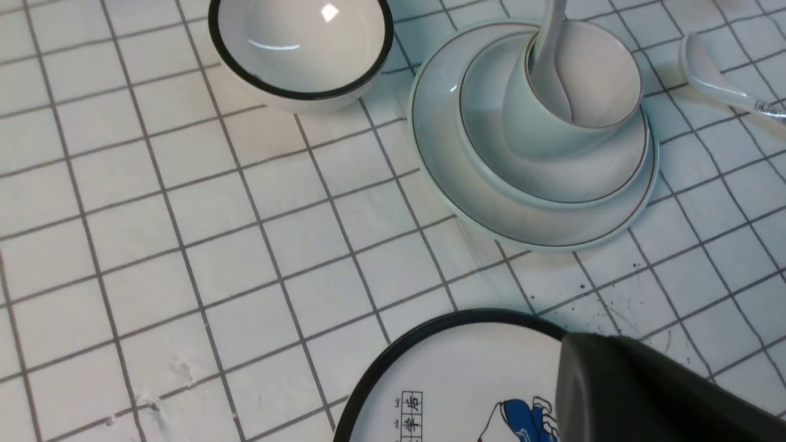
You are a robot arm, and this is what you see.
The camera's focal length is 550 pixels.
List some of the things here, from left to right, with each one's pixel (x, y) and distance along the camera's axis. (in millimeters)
white bowl with black rim: [297, 56], 376 mm
white plate with black rim: [433, 124], 379 mm
white plate with black rim: [484, 375], 332 mm
white spoon: [545, 80], 336 mm
white plate with black rim: [595, 175], 372 mm
light blue cup: [601, 79], 342 mm
white spoon: [696, 62], 436 mm

